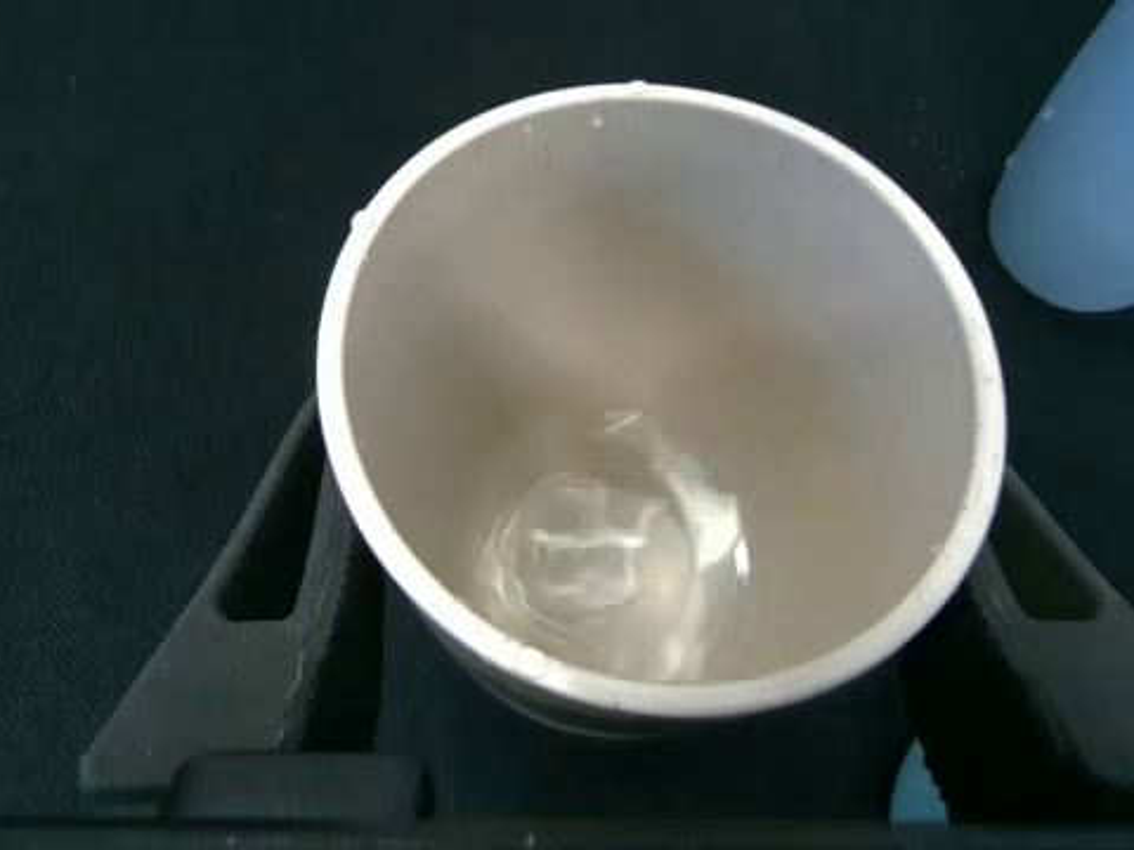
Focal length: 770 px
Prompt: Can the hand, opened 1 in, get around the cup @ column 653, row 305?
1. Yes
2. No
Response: 2

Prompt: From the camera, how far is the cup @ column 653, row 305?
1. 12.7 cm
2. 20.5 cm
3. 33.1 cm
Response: 1

